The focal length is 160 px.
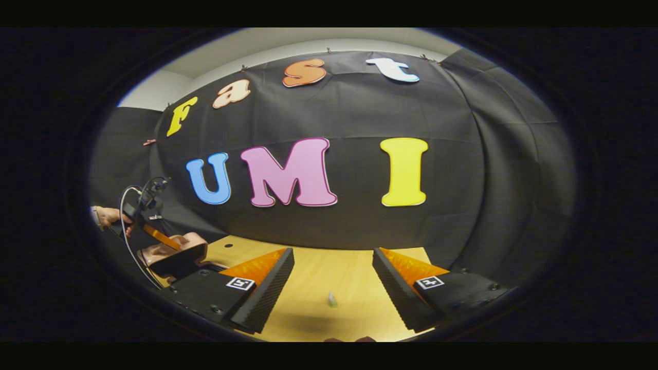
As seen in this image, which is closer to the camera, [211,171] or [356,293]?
[356,293]

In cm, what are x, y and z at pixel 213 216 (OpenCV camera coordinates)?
(-69.4, 13.1, 71.6)

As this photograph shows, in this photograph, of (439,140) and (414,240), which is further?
(414,240)

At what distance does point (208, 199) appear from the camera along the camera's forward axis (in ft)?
2.209

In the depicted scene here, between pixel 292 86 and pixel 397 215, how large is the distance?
0.713m

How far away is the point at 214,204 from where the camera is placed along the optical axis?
0.696 metres

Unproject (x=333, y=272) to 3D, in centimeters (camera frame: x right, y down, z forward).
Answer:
(1.8, 33.2, 54.3)

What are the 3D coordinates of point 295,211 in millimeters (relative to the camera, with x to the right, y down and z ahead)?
(-134, 64, 615)

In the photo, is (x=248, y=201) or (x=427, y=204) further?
(x=248, y=201)

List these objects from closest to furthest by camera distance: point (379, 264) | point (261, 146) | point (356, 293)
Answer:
point (379, 264) < point (356, 293) < point (261, 146)

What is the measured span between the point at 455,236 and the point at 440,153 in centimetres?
43.7

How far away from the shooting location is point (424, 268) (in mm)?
87

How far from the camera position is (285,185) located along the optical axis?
1.902 ft

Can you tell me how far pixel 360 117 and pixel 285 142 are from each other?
0.949ft

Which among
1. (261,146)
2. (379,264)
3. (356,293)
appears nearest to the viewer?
(379,264)

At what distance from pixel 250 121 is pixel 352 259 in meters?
0.804

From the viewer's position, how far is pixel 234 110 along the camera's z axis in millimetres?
512

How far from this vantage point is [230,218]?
2.364 ft

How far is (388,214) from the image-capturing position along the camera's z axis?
547 millimetres

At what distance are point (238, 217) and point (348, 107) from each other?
761mm

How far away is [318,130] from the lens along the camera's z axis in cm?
49.4

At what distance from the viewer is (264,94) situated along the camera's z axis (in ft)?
1.532

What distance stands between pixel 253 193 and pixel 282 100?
0.466 metres
